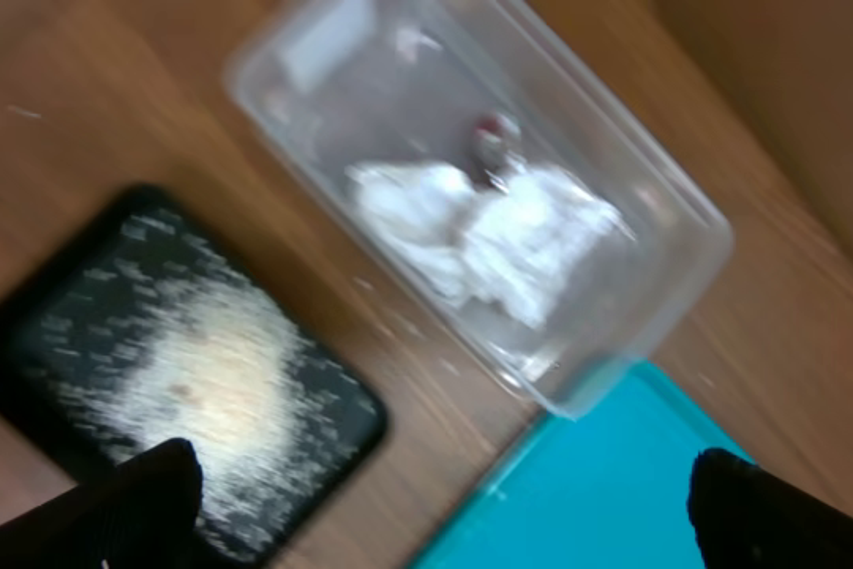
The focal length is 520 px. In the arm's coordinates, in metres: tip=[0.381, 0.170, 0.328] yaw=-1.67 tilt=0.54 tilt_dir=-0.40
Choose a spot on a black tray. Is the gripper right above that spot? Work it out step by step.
Black tray: at (11, 365)
Going straight down, the gripper lands at: (375, 350)
Error right in the picture: about -0.271 m
Error up in the picture: about -0.011 m
Picture right, in the arm's axes = (cos(yaw), sin(yaw)) = (cos(-1.67), sin(-1.67)) = (-0.099, -0.995)
Picture up, in the arm's axes = (-sin(yaw), cos(yaw)) = (0.995, -0.099)
Move = error right * picture right + error up * picture up = -0.271 * (-0.099, -0.995) + (-0.011) * (0.995, -0.099) = (0.016, 0.271) m
Goal = tip + move = (0.381, 0.170) + (0.016, 0.271) = (0.397, 0.441) m
Distance to move = sqrt(0.016^2 + 0.271^2) = 0.271 m
Lined up (within 0.02 m)? 0.271 >= 0.02, so no
